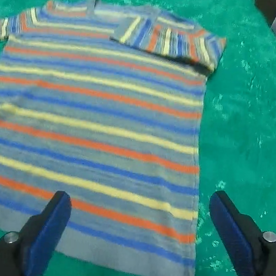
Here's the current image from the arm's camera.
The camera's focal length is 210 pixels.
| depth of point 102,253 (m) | 0.184 |
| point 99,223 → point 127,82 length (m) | 0.200 |
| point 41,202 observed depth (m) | 0.199 |
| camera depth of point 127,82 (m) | 0.303 |
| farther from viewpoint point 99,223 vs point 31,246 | point 99,223 |
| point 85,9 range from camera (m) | 0.405 |
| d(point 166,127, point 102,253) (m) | 0.171 |
